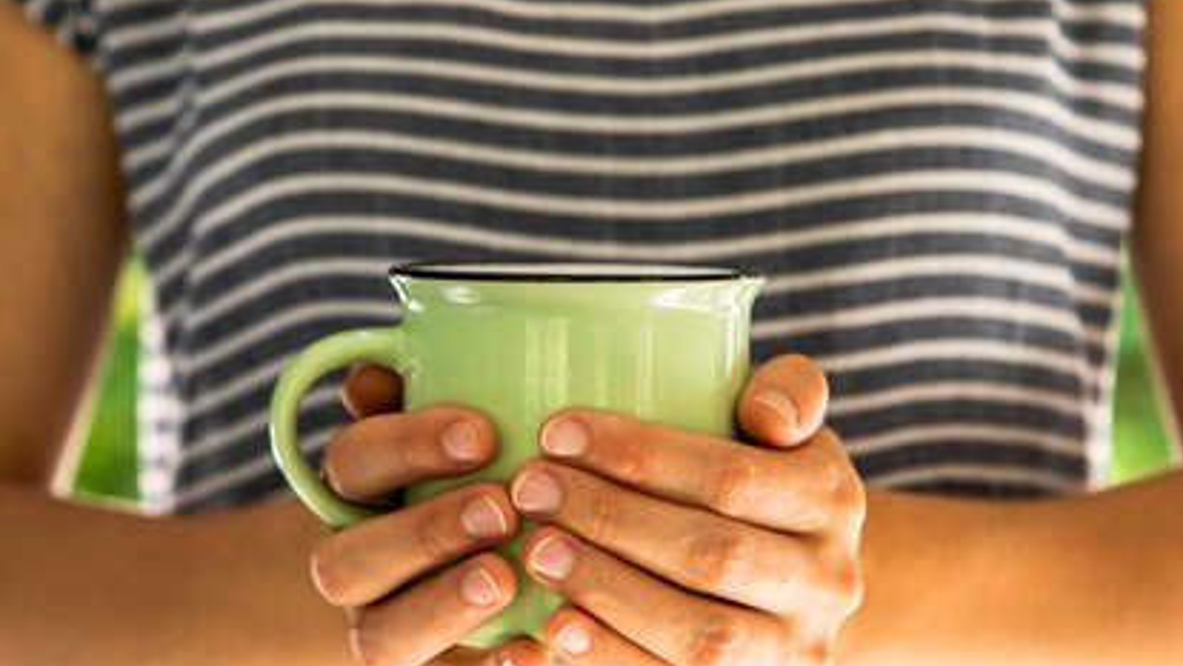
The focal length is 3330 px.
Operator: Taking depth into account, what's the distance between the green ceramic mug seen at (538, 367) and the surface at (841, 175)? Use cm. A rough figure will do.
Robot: About 23 centimeters.
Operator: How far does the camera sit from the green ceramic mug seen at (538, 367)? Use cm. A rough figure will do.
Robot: It's roughly 78 centimeters from the lens.
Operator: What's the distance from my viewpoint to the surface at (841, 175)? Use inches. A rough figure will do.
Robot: Estimated at 39 inches.
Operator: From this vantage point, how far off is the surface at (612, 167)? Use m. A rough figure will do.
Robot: 0.99 meters, roughly.
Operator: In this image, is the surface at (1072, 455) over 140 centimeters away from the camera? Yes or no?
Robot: no
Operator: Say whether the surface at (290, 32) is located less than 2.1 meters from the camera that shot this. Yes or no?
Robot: yes
